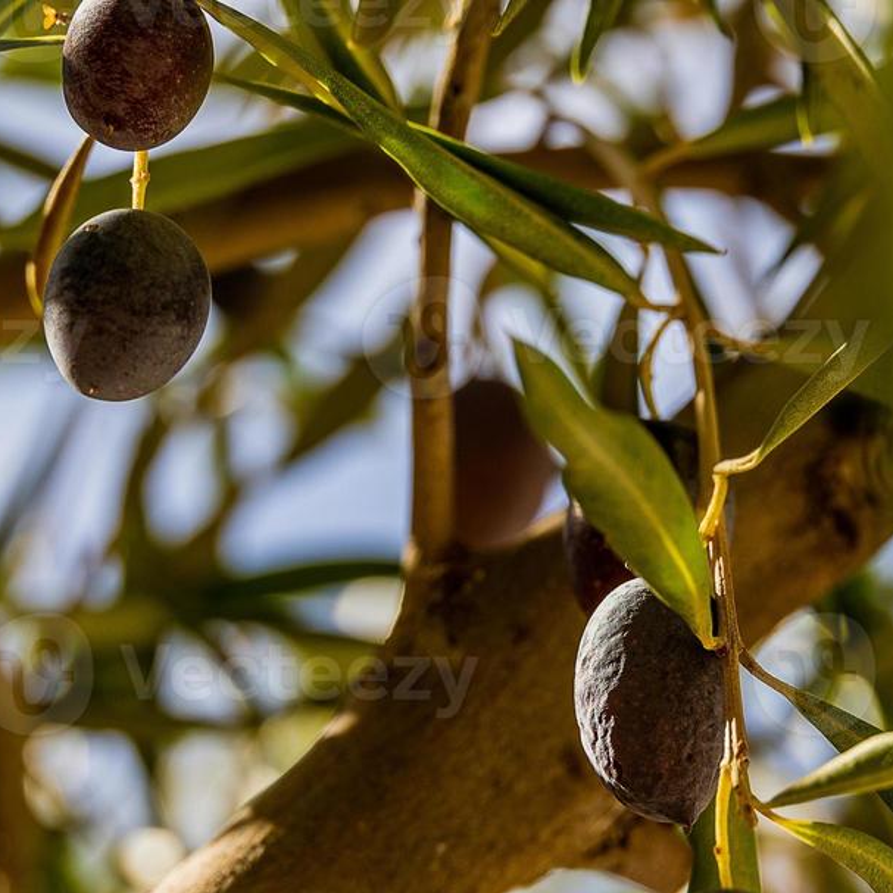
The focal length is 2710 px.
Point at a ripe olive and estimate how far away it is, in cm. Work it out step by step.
Position in the image: (650, 705)
Edge pixels: (623, 586), (677, 824)
Size in pixels = √((677 − 623)² + (824 − 586)²) = 244 px
True size ≈ 2.1 cm
Depth = focal length × true size ÷ size in pixels = 2710 × 2.1 ÷ 244 = 23.3 cm
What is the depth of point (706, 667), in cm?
23.6
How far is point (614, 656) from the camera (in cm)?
23.7
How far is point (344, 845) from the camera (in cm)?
27.3
